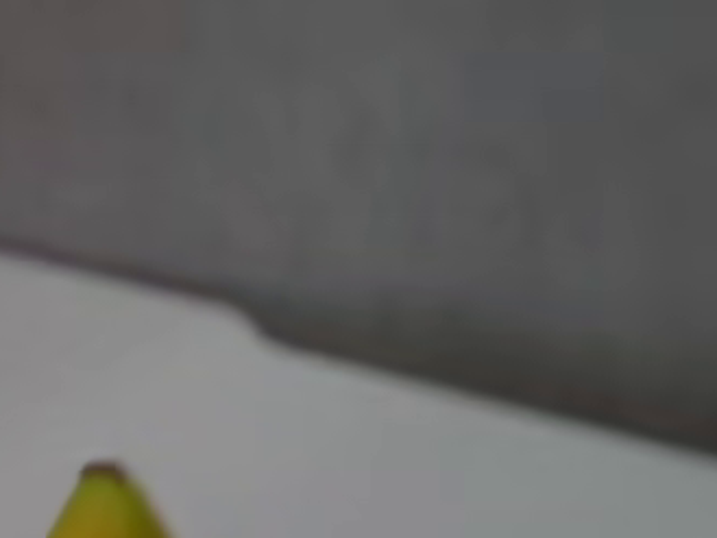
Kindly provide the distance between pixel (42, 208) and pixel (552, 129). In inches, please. 13.4 inches
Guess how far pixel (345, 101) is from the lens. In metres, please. Its depth is about 0.642 metres.
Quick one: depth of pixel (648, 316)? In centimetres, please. 59.7 centimetres, roughly.
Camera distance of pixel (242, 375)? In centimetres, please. Maybe 65.3 centimetres.
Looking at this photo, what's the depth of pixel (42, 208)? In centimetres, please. I'd say 78.9 centimetres.
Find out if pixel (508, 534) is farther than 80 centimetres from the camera No.
